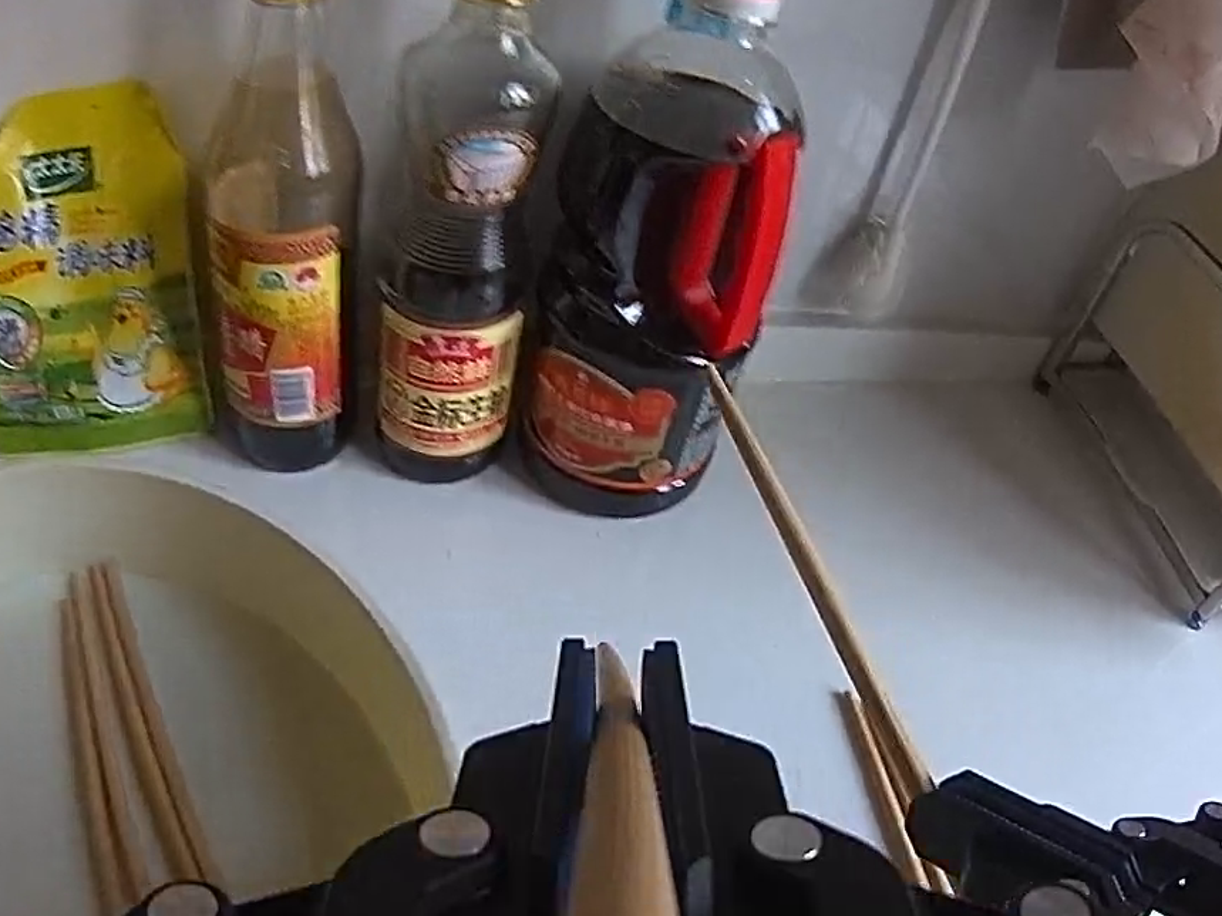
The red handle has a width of 40 mm.
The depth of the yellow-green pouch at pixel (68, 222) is 333 mm.
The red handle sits 345 mm from the camera.
